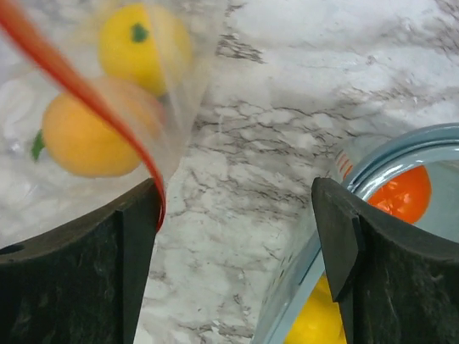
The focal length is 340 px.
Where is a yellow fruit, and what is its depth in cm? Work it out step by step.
Location: (146, 55)
Edge pixels: (103, 27), (190, 65)
Apparent size = √((190 − 103)² + (65 − 27)²) = 95 px
True size ≈ 8.0 cm
Depth = focal length × true size ÷ apparent size = 340 × 8.0 ÷ 95 = 28.6 cm
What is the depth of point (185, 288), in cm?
38.0
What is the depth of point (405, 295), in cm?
6.5
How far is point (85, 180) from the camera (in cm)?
36.7
